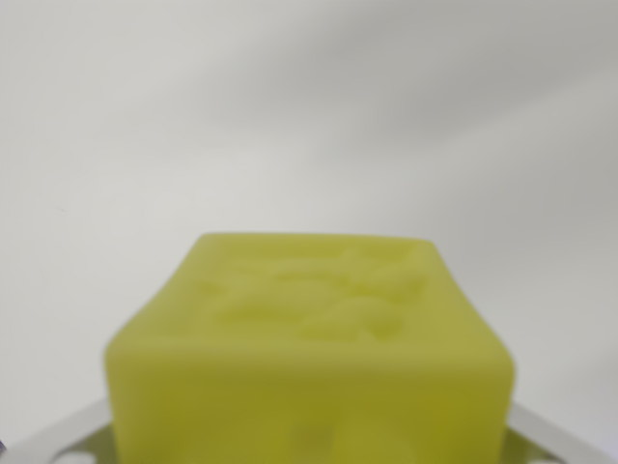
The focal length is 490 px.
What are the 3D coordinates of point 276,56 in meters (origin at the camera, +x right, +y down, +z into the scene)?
(-0.027, -0.121, 0.336)

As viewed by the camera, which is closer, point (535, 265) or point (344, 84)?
point (344, 84)

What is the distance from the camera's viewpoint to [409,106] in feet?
1.126

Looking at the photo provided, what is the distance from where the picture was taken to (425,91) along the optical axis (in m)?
0.340

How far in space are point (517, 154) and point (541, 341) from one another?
0.496 ft

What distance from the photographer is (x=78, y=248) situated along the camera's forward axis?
1.244 ft

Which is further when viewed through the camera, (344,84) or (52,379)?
(52,379)

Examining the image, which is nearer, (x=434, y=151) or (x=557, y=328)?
(x=434, y=151)

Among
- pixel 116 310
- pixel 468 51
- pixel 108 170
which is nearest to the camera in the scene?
pixel 468 51

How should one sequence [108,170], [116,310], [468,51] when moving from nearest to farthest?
[468,51] → [108,170] → [116,310]

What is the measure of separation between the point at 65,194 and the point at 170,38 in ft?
0.460

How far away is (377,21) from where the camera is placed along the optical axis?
1.075ft

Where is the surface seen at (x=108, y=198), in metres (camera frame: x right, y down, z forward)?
(-0.156, -0.026, 0.368)

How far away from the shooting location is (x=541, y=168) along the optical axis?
0.353 m

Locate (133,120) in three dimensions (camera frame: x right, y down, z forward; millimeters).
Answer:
(-131, -81, 352)

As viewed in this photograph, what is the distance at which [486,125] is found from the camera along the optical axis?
345 millimetres

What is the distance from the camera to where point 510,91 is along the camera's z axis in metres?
0.338

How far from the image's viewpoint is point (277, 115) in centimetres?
34.8

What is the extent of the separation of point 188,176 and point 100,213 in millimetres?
74

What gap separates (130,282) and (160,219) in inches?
2.28

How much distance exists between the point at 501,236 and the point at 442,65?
13.2 centimetres

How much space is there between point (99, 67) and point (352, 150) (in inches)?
7.30

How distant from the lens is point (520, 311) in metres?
0.384
